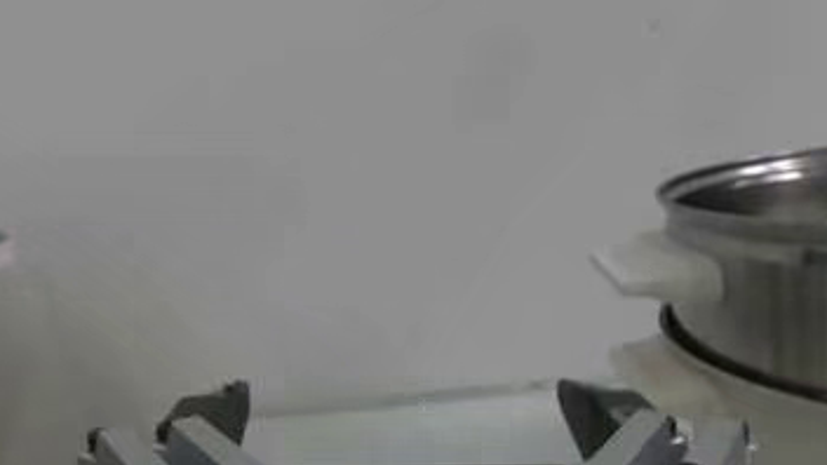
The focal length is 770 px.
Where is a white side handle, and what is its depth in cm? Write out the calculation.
Pixel: (654, 268)
Endpoints: (597, 266), (717, 266)
Size in pixels = 717 − 597 = 120 px
Physical size ≈ 5.6 cm
Distance from the camera = focal length × physical size ÷ size in pixels = 770 × 5.6 ÷ 120 = 35.9 cm
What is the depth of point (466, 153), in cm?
71.5
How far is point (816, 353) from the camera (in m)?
0.310
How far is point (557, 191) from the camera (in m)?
0.712
